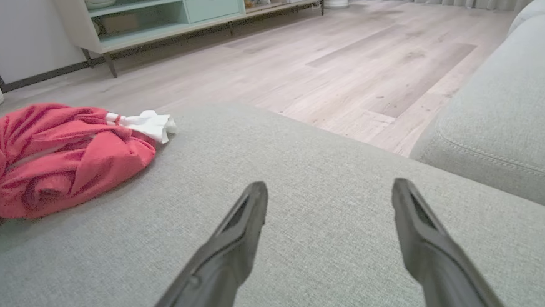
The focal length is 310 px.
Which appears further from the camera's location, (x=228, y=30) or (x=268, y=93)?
(x=228, y=30)

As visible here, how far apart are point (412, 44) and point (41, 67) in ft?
7.34

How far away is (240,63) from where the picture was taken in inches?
74.96

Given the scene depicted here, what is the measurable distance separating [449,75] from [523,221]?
4.857 feet

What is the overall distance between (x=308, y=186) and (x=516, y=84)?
1.599 ft

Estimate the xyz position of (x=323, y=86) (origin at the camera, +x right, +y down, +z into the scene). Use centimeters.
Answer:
(24.8, -32.5, 149.9)

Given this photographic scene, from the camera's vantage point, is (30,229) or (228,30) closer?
(30,229)

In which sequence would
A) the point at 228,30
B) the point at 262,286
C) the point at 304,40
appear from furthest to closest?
1. the point at 228,30
2. the point at 304,40
3. the point at 262,286

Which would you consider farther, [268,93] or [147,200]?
[268,93]

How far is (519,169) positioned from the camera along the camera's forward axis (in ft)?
1.22

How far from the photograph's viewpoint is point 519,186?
1.212ft

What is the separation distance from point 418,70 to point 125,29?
176.9 centimetres

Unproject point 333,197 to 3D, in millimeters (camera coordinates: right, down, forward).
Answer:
(60, 43, 296)

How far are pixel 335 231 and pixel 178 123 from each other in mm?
330

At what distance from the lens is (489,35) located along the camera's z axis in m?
1.99

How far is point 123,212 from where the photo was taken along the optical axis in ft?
1.06

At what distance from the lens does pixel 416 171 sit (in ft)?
1.08

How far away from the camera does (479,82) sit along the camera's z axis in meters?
0.57

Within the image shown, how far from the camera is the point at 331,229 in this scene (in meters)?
0.26

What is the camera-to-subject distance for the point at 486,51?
1729 mm

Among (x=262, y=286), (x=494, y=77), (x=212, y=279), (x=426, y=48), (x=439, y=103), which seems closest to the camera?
(x=212, y=279)

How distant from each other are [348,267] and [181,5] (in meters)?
2.14

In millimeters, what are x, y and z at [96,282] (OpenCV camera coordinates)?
(-136, 101, 257)
